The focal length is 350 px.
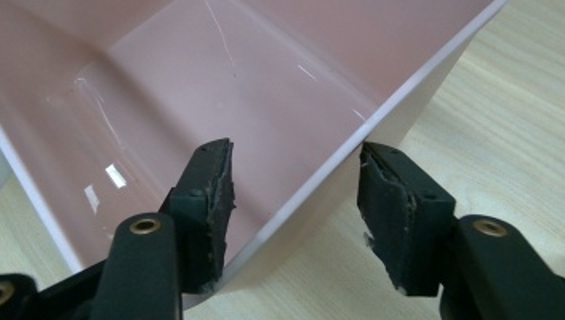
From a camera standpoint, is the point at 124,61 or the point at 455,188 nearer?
the point at 455,188

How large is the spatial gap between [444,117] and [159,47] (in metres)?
0.208

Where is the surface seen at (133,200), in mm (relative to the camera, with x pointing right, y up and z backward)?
(-94, -26, -217)

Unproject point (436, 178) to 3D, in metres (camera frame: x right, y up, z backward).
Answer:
(0.091, -0.011, -0.212)

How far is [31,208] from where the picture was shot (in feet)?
0.726

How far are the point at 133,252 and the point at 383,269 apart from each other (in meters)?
0.164

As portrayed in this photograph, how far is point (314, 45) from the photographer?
0.796 ft

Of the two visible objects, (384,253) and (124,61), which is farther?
(124,61)

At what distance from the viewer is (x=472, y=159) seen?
0.705 ft

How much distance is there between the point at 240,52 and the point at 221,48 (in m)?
0.015

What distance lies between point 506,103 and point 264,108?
154 millimetres

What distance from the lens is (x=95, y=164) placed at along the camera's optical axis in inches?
8.85

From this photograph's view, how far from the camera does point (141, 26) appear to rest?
0.265m

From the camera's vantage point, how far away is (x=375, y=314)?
0.622ft

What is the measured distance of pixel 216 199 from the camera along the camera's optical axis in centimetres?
7.7

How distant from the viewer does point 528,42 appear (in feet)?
0.788

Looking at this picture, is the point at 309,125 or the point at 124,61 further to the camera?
the point at 124,61

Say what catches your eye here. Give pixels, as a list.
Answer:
- box (421, 106)
